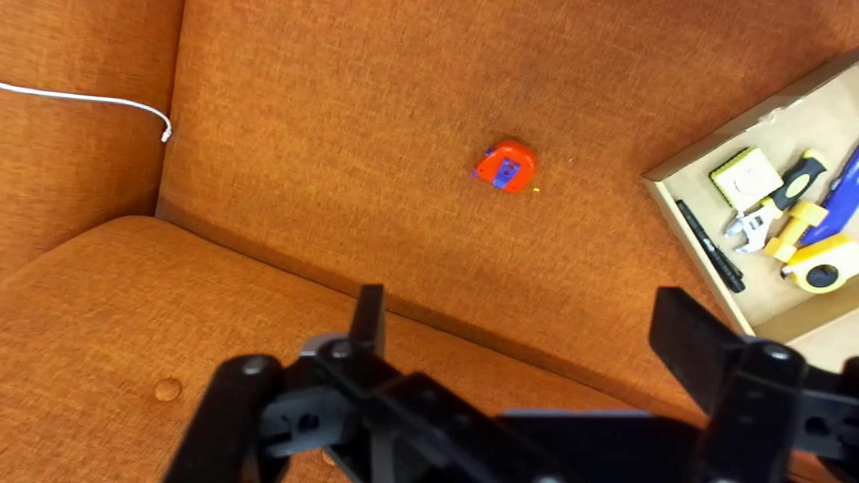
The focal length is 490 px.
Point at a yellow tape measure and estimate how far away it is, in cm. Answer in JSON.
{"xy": [832, 258], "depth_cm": 53.6}
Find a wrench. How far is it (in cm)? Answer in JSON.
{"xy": [754, 227], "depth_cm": 56.2}
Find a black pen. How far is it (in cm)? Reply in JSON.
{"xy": [711, 247], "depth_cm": 56.8}
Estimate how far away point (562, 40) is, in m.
0.547
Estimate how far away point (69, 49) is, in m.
0.522
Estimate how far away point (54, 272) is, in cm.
53.2
